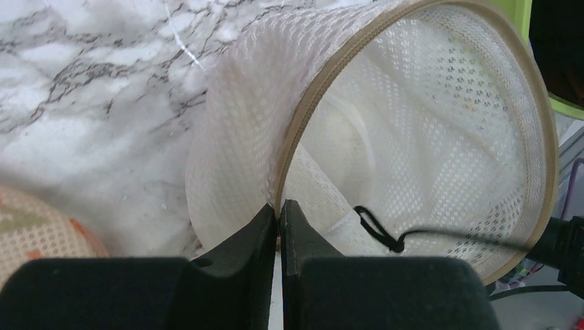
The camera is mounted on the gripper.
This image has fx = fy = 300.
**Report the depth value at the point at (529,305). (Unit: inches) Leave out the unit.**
19.4

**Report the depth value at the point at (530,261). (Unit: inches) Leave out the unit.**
16.6

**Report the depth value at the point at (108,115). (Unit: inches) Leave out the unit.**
6.6

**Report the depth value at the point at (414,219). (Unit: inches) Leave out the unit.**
8.7

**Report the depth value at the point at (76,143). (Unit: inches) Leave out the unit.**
6.4

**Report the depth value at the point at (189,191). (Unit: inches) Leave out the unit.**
7.5

